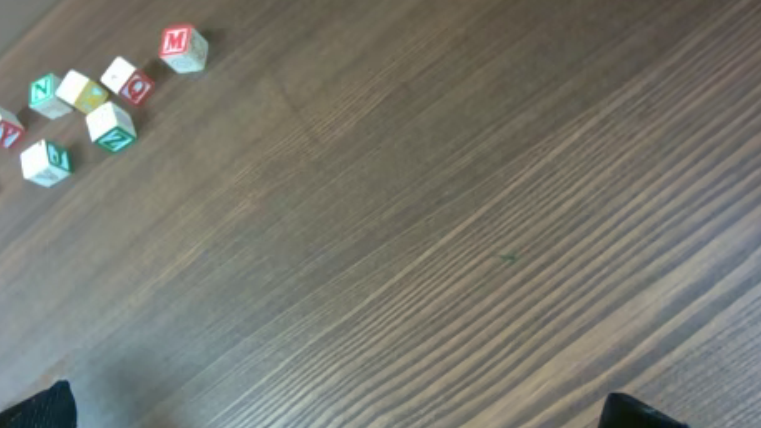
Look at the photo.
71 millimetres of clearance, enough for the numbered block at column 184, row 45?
yes
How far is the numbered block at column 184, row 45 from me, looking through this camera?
approx. 484 millimetres
